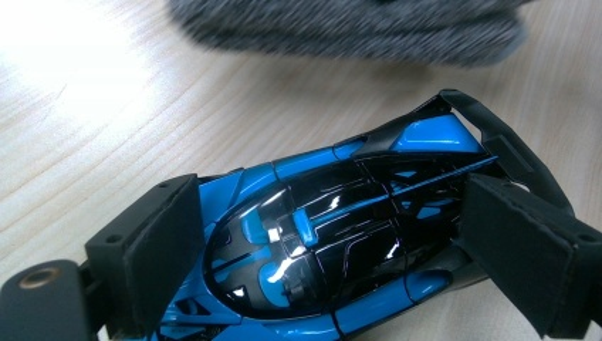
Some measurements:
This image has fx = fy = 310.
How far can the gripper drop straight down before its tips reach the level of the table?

0.8 inches.

